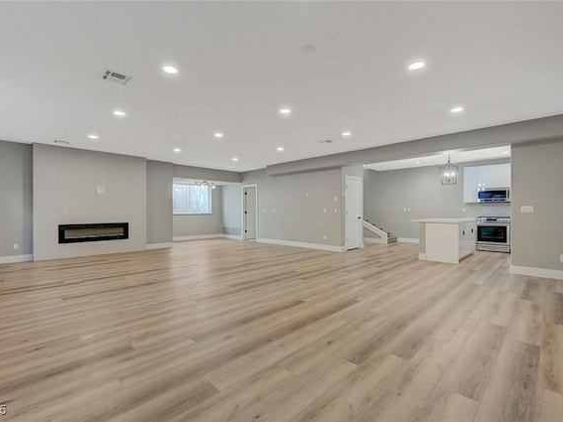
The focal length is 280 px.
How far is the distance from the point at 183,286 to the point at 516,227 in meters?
6.07

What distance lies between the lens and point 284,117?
4570 mm

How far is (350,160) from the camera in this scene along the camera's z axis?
7.49m

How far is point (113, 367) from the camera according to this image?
6.74 ft

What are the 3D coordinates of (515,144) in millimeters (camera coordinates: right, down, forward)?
(4289, -1224, 5357)

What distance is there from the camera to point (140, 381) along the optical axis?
74.4 inches

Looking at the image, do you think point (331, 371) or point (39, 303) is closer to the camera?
point (331, 371)

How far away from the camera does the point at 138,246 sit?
7.82 metres

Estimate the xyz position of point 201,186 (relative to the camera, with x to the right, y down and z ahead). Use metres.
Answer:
(-3.41, -1.05, 11.58)

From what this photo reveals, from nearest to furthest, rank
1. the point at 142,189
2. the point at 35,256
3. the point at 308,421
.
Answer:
the point at 308,421, the point at 35,256, the point at 142,189

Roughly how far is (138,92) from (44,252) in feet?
17.2

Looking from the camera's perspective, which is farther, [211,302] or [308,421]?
[211,302]

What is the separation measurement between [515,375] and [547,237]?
4.29 metres

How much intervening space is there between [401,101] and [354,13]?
2.10m

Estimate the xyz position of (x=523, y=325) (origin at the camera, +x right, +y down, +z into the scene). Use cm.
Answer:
(251, 119, 304)

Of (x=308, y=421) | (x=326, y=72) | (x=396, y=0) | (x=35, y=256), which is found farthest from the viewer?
(x=35, y=256)

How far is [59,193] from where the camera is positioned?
21.2 feet

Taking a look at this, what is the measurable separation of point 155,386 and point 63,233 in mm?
6443

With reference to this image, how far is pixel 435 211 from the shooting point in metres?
9.90

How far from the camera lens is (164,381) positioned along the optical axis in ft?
6.25

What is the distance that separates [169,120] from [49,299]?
3.14 metres

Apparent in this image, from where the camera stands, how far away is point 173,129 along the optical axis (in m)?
5.17

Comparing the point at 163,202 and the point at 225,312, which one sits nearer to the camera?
the point at 225,312
